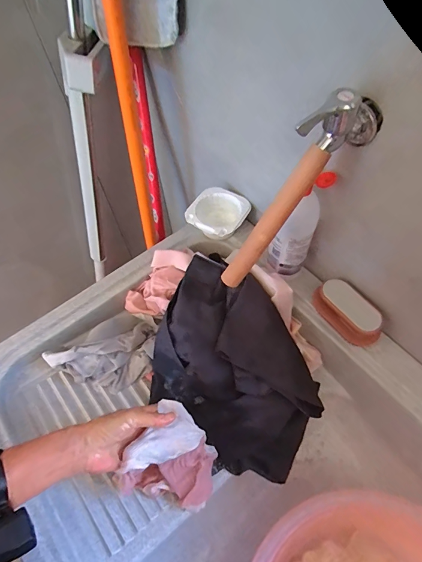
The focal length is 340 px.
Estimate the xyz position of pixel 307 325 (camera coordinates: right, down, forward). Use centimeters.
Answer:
(17.0, 7.8, 60.4)

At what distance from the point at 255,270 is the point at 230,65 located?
341 millimetres

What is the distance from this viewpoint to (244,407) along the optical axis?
48.6 centimetres

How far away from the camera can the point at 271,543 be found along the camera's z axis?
18.84 inches

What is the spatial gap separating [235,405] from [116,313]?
274 mm

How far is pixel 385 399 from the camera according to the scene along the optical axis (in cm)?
55.0

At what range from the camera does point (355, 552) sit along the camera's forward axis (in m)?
0.50

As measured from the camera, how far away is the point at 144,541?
44.8cm

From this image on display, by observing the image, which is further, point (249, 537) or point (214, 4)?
point (249, 537)

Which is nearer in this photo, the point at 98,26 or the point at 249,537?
the point at 98,26

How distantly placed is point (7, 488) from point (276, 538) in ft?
1.19

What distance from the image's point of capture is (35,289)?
1.02m

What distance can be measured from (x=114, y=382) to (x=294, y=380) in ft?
0.94

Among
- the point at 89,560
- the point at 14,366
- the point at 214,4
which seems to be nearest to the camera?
the point at 89,560

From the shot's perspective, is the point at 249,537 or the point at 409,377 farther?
the point at 249,537

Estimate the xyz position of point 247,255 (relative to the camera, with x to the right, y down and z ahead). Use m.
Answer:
(0.044, -0.031, 0.411)

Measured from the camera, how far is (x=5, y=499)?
33.0 cm

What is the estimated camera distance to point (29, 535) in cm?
31.2

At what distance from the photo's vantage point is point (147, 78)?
25.43 inches

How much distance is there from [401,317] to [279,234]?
0.20m

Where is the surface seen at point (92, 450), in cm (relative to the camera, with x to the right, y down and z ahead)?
(-13.2, 19.0, 38.4)

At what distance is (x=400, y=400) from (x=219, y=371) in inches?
10.45

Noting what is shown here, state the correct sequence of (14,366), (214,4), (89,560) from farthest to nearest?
(14,366), (214,4), (89,560)
